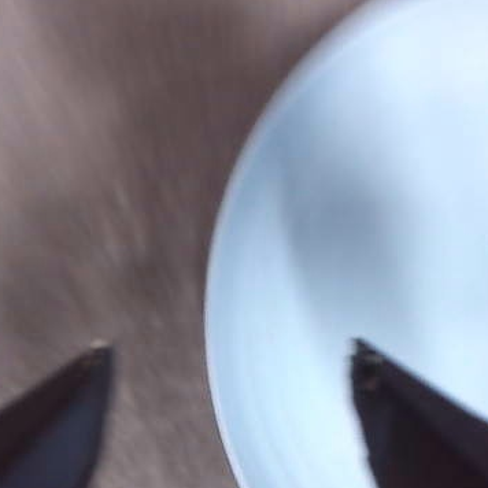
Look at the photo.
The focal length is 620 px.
I need the approach-axis distance from the fingertips to the plate at (469, 250). Give it in cm. Use a full sentence.
The fingertips would draw level with the plate at (469, 250) after a forward move of 7 centimeters.
Is the pointing axis of your fingers within 4 centimeters of the plate at (469, 250)? (yes/no)
no
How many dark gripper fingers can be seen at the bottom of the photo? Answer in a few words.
Two fingers
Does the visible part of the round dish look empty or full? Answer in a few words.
It looks empty
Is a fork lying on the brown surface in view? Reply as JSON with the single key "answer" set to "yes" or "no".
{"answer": "no"}
